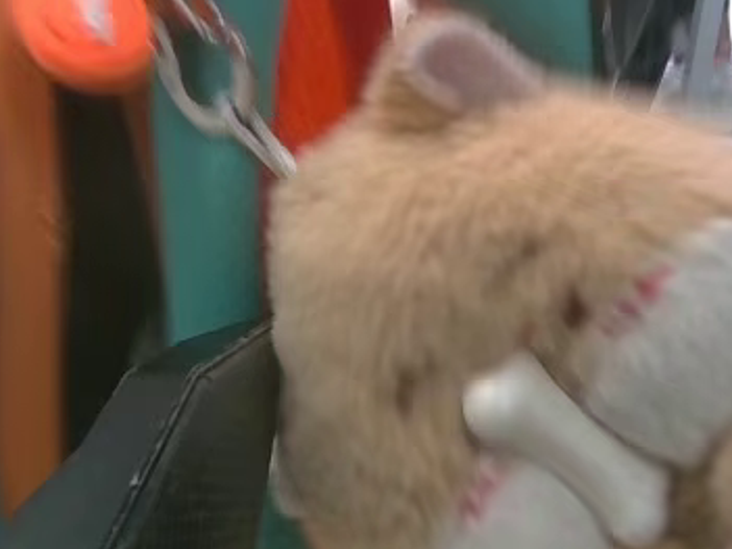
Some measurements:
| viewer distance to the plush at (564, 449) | 82 millimetres |
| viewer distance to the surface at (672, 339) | 78 millimetres |
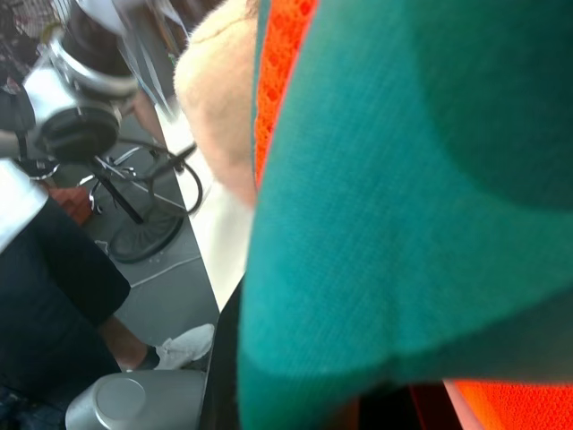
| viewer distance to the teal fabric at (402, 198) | 52 millimetres |
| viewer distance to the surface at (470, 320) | 52 millimetres |
